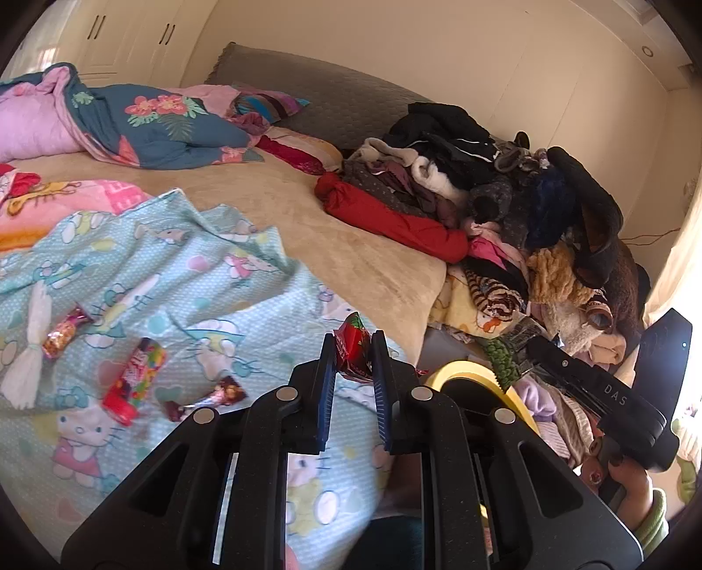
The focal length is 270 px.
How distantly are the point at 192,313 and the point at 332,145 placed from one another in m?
1.28

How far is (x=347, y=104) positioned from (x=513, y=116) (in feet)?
3.31

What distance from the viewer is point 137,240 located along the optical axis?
0.30 metres

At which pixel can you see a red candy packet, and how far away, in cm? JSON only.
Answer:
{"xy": [134, 382], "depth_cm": 17.0}

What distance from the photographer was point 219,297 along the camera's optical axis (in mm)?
329

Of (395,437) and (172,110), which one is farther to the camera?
(172,110)

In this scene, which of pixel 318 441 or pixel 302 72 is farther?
pixel 302 72

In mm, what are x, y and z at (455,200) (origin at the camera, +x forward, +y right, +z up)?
(908, 383, 287)

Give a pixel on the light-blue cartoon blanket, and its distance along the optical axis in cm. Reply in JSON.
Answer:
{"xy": [184, 281], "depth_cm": 30.7}

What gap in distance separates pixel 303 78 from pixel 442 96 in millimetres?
862

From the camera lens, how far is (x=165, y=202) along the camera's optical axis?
0.40 m

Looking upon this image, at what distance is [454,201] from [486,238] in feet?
0.59

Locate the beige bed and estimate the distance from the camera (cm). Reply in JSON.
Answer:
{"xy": [307, 219], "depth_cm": 68.9}

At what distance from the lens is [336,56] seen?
54.07 inches

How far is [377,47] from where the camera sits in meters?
1.27

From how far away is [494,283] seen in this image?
801mm

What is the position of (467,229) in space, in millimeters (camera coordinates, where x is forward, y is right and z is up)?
(877, 408, 174)

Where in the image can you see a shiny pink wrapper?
[66,331]

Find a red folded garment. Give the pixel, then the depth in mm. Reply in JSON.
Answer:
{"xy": [395, 215], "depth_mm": 811}

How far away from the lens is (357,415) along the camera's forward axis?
0.924 feet

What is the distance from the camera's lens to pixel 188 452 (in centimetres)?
4.9

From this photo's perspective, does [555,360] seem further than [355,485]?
No

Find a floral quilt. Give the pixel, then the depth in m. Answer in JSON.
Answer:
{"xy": [145, 127], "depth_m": 0.510}
